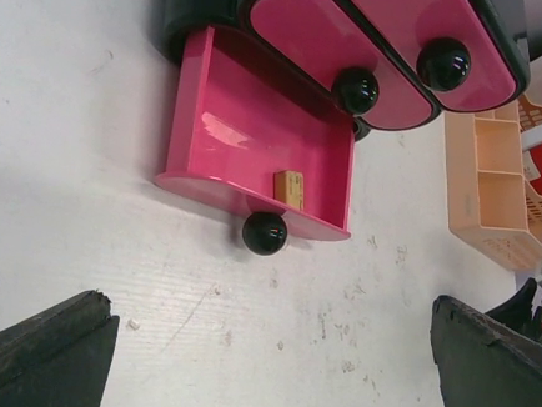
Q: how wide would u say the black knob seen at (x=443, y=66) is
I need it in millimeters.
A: 29 mm
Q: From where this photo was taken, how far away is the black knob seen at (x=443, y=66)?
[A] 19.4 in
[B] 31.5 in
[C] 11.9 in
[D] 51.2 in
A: C
